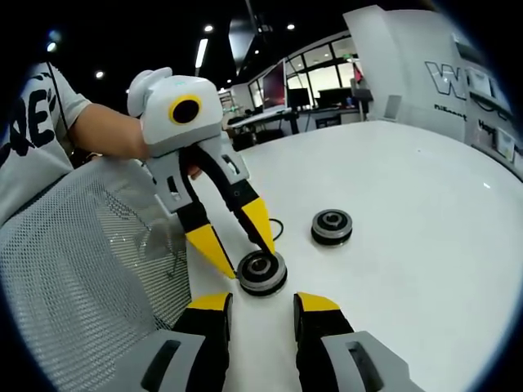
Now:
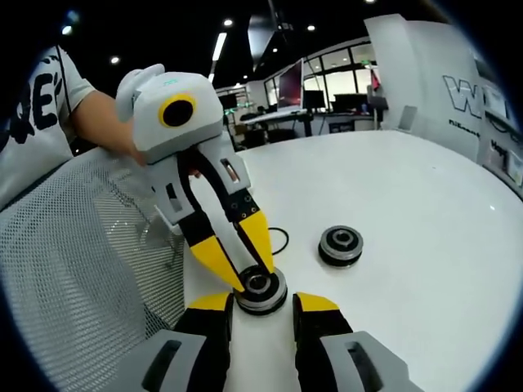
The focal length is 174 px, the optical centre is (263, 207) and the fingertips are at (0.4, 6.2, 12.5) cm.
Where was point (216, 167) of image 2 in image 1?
[218, 161]
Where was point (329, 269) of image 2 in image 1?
[322, 248]
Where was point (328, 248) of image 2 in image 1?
[319, 229]
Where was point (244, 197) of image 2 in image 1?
[245, 186]
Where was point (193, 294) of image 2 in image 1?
[193, 293]
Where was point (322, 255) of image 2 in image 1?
[314, 236]
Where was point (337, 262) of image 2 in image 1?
[329, 241]
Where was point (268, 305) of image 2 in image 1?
[268, 285]
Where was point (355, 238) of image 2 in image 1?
[344, 218]
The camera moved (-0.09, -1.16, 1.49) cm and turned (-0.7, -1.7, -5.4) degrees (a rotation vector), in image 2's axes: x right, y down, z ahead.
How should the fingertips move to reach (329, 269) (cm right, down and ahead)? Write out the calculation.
In image 1: (322, 248)
Lens distortion: too large to triangulate
Depth by eye: about 14.3 cm
Right of the camera: about 6.0 cm
Down from the camera: about 5.6 cm
From the fingertips = (right, down, depth) - fingertips = (6.0, 5.6, 14.3) - (0.4, 6.2, 12.5) = (5.6, -0.6, 1.8) cm
Between the fingers? no
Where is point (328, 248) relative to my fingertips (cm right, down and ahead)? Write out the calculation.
In image 1: (319, 229)
Lens distortion: too large to triangulate
Depth by eye: about 14.3 cm
Right of the camera: about 5.7 cm
Down from the camera: about 3.6 cm
From the fingertips = (right, down, depth) - fingertips = (5.7, 3.6, 14.3) - (0.4, 6.2, 12.5) = (5.3, -2.6, 1.8) cm
Between the fingers? no
